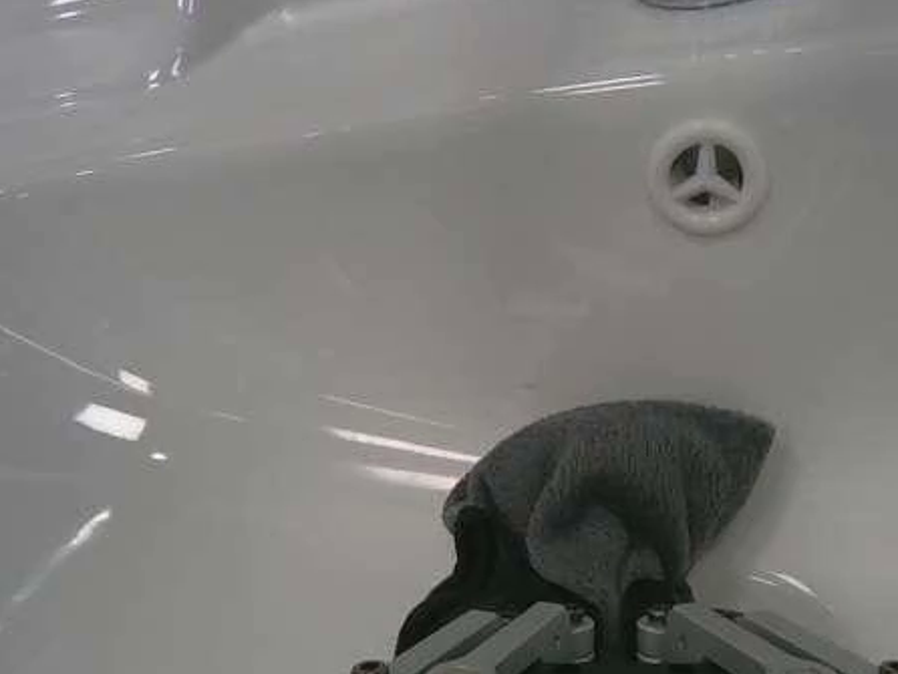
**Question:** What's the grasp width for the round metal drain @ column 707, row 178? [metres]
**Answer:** about 0.028 metres

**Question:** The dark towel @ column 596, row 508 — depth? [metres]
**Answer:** about 0.179 metres

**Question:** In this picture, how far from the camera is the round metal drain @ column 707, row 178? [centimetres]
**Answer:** about 18.9 centimetres

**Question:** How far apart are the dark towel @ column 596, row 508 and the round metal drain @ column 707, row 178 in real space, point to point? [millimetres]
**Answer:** about 84 millimetres

